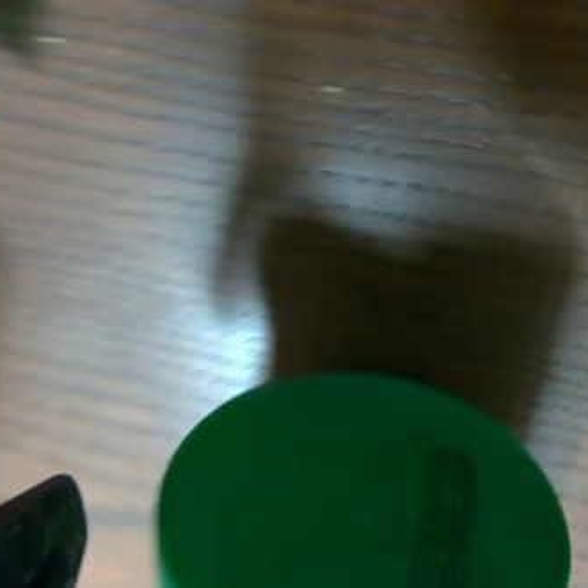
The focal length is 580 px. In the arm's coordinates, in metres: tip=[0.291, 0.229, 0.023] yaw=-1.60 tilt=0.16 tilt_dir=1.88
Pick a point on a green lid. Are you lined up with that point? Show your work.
Green lid: at (359, 514)
Where the gripper would land: (343, 528)
Offset right in the picture ≈ 0.003 m
Offset up in the picture ≈ 0.006 m
Picture right, in the arm's axes = (cos(yaw), sin(yaw)) = (cos(-1.60), sin(-1.60)) = (-0.029, -1.000)
Picture up, in the arm's axes = (-sin(yaw), cos(yaw)) = (1.000, -0.029)
Move = offset right × picture right + offset up × picture up = 0.003 × (-0.029, -1.000) + 0.006 × (1.000, -0.029) = (0.006, -0.003) m
Goal = tip + move = (0.291, 0.229) + (0.006, -0.003) = (0.297, 0.226) m
Length of the move = √(0.006² + (-0.003)²) = 0.007 m
Lined up (within 0.02 m)? 0.007 < 0.02, so yes
